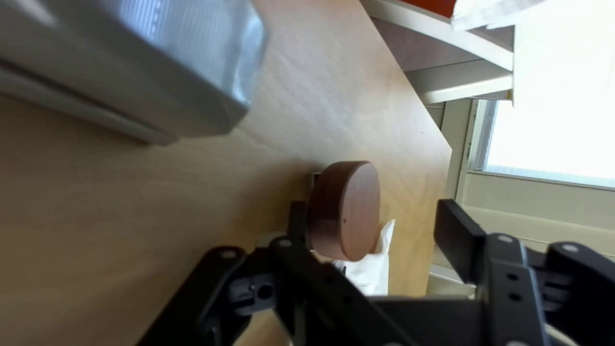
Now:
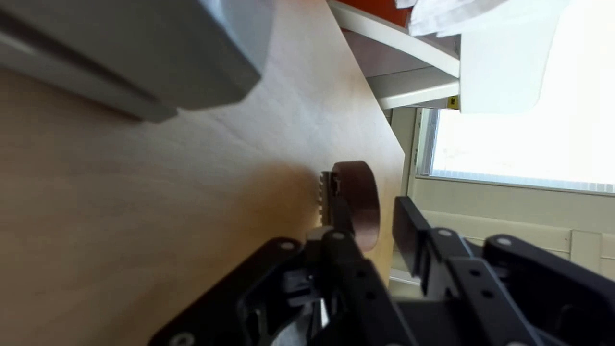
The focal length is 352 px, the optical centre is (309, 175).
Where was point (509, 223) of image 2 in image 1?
[570, 226]
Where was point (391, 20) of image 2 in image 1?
[442, 13]
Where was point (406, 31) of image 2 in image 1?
[450, 26]
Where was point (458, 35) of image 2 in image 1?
[512, 27]
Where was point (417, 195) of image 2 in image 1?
[468, 192]
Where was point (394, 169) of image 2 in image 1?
[438, 164]
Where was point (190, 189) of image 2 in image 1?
[210, 191]
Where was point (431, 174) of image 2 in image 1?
[485, 169]
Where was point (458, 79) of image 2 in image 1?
[511, 72]
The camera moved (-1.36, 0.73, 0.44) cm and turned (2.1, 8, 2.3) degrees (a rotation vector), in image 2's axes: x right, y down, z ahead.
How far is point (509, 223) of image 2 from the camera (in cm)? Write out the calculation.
Match in image 1: (570, 226)
Lens distortion: small
With the camera's turn undone = (570, 226) rotated by (-2.1, -8, -2.3) degrees = (504, 226)
Parallax in x = 504 - 509 = -5 px, too small to triangulate
Depth ≈ 110.2 cm
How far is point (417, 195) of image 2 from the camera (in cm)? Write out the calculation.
Match in image 1: (468, 192)
Lens distortion: small
With the camera's turn undone = (468, 192) rotated by (-2.1, -8, -2.3) degrees = (413, 199)
Parallax in x = 413 - 417 = -4 px, too small to triangulate
Depth ≈ 121.7 cm
